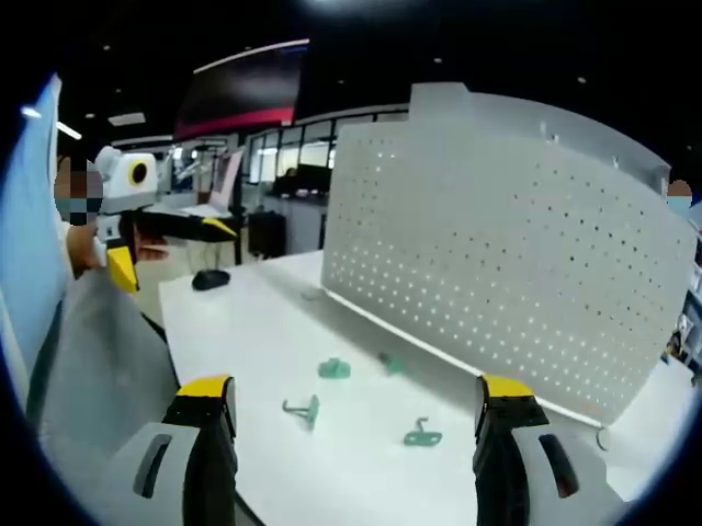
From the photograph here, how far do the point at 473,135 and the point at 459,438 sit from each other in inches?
16.09

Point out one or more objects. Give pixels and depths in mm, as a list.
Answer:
- dark mouse [211, 279]: 460 mm

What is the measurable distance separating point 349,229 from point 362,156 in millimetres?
146

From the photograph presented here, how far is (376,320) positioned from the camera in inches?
17.95

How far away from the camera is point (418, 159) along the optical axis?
0.327m

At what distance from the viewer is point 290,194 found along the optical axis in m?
2.802

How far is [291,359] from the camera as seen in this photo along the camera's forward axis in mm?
322

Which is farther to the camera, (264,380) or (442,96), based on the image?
(442,96)

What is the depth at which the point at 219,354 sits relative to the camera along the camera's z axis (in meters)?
0.295

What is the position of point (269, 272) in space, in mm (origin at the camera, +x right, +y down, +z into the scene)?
(-232, 2, 600)

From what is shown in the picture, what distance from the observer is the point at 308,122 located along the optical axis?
430.9 centimetres

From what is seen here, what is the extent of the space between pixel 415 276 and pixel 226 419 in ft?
1.134

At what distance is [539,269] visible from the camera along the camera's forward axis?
24.1 centimetres

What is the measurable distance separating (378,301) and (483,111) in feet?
9.541

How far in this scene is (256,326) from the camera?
37.9cm

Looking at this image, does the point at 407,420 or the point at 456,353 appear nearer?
the point at 407,420

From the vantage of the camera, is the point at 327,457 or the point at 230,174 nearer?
the point at 327,457

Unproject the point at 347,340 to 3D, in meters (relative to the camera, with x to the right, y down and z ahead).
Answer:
(-0.014, 0.118, 0.388)
